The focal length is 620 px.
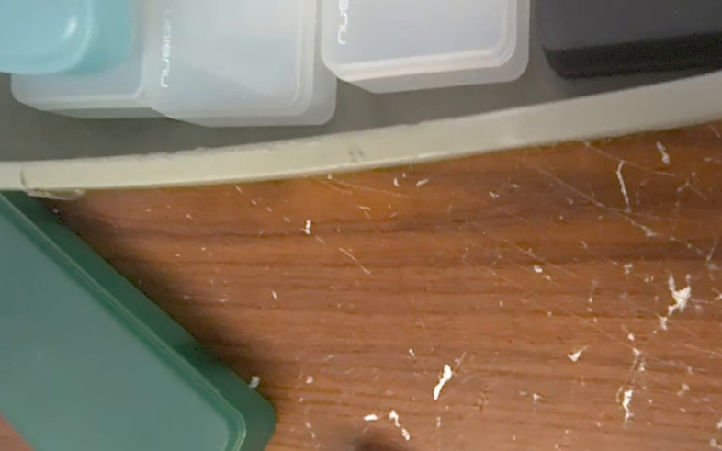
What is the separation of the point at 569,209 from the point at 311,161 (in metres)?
0.09

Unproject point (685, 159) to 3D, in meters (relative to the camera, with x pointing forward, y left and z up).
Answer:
(0.190, -0.107, 0.020)

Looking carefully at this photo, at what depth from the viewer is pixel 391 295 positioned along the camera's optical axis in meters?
0.24

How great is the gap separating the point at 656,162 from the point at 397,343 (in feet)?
0.36

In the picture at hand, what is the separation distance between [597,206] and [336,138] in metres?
0.09

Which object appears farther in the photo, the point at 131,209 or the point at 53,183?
the point at 131,209

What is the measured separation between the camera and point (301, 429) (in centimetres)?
25.0

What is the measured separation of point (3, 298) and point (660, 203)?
273mm

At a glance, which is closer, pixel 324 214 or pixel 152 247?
pixel 324 214

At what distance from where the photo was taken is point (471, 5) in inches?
7.84

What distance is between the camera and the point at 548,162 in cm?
21.2

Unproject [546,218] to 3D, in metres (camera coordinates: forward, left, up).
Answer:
(0.210, -0.066, 0.002)

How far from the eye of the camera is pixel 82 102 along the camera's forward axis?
274 mm

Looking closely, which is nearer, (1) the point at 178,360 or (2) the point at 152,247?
(1) the point at 178,360

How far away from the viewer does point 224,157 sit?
19.4 cm

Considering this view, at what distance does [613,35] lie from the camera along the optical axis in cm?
17.3

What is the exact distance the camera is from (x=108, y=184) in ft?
0.71

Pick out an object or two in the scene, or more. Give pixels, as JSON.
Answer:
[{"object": "clear case", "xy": [68, 96]}]
